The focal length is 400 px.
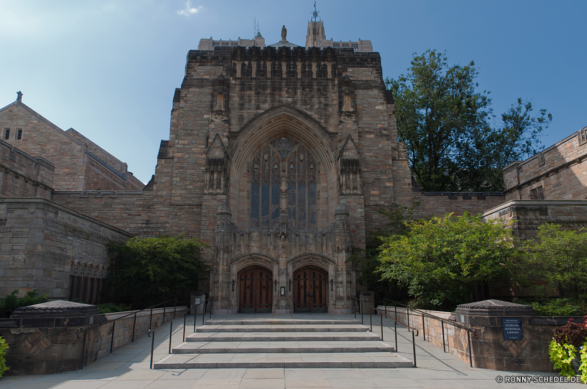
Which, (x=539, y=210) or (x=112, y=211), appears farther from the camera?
(x=112, y=211)

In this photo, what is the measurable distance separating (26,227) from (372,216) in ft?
46.7

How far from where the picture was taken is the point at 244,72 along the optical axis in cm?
2123

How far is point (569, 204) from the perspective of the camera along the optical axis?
44.8 feet

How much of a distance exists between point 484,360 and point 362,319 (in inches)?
190

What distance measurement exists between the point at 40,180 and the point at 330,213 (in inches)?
563

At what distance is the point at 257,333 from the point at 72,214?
740cm

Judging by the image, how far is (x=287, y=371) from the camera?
8.34m

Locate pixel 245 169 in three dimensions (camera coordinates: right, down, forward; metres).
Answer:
(-2.47, -1.32, 20.59)

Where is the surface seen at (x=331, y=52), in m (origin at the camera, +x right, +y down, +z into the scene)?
(2.04, -7.68, 21.52)

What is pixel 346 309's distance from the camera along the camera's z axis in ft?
52.8

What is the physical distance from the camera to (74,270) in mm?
13250

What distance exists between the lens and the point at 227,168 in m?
19.4

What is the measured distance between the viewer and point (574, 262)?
10.9m

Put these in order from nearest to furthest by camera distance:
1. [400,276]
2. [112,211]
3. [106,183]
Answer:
[400,276], [112,211], [106,183]

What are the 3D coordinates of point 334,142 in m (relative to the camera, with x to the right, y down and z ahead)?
(2.11, -2.68, 20.34)

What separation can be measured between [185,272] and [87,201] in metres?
7.88

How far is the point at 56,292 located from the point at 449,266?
11786 mm

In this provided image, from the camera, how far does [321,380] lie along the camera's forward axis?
7574 millimetres

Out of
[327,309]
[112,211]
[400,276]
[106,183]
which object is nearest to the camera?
[400,276]

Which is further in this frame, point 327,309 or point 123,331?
point 327,309

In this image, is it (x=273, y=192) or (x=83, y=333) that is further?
(x=273, y=192)

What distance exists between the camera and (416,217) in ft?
67.2
